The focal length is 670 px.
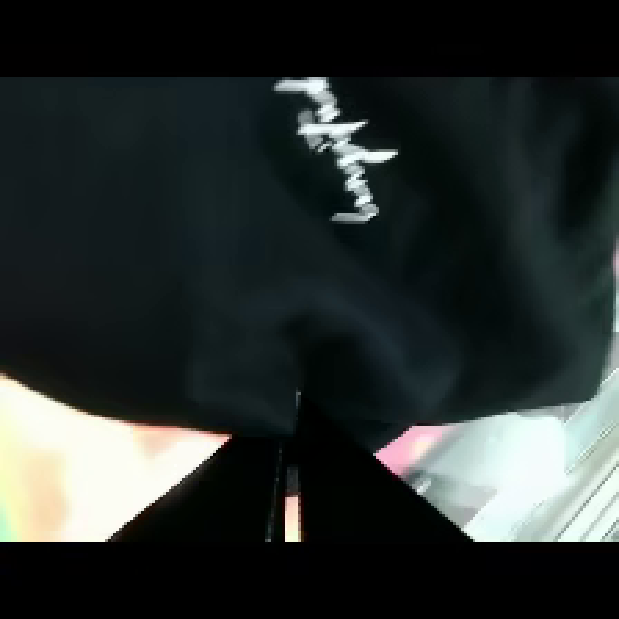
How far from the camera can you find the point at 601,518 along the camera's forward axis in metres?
0.429

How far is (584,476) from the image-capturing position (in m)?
0.402

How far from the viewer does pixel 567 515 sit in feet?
1.311

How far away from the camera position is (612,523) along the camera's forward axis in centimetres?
42.6

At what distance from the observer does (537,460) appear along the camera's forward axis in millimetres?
355

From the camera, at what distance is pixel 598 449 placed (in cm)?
40.4

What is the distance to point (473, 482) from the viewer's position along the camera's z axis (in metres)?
0.322

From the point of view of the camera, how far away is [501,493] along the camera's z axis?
339 millimetres

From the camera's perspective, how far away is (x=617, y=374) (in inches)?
15.54
